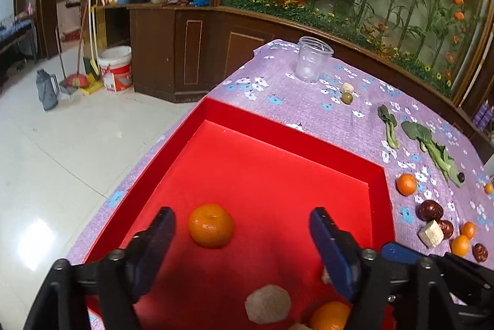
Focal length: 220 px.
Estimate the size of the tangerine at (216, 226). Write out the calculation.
True span ≈ 3.5 cm
Edge pixels: (187, 226), (234, 226)
Apparent span = 234 − 187 = 47 px
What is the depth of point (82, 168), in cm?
101.0
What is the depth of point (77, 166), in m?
1.01
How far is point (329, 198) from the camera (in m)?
0.22
